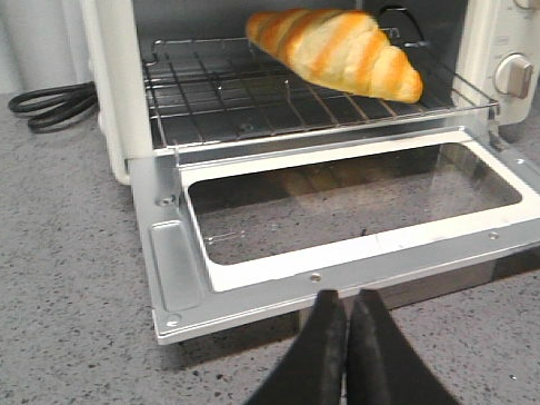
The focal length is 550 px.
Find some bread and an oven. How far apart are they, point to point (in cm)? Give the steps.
Bread: at (337, 48), depth ≈ 39.1 cm
Oven: at (282, 187), depth ≈ 44.2 cm
Gap across the image ≈ 11.0 cm
Depth gap = 44.2 − 39.1 = 5.1 cm
Distance = √(gap across the image² + depth gap²) = √(11.0² + 5.1²) = 12.1 cm
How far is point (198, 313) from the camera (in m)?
0.275
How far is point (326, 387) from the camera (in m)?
0.076
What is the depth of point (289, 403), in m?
0.072
